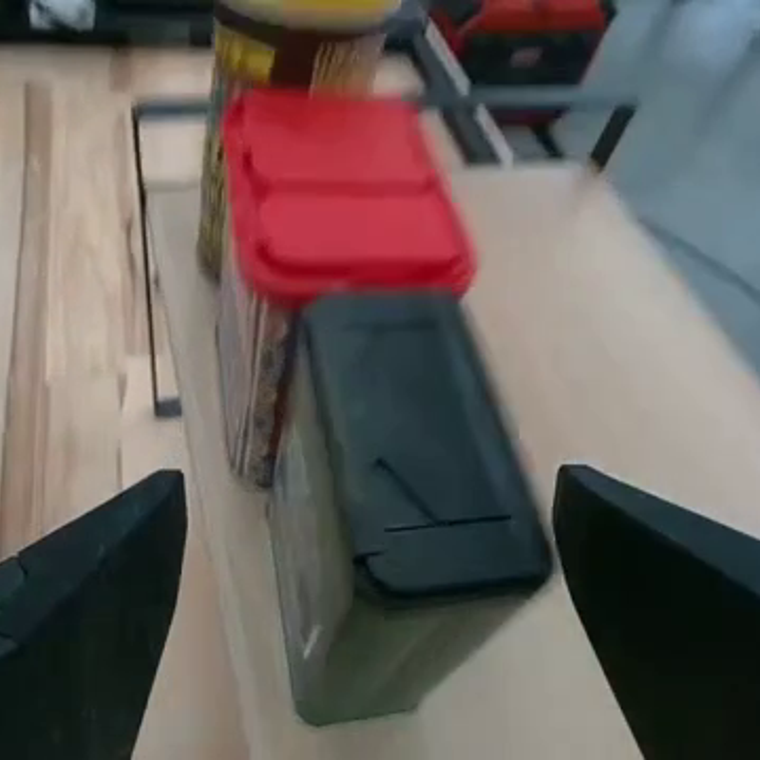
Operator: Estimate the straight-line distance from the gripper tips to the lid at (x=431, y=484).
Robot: 10 mm.
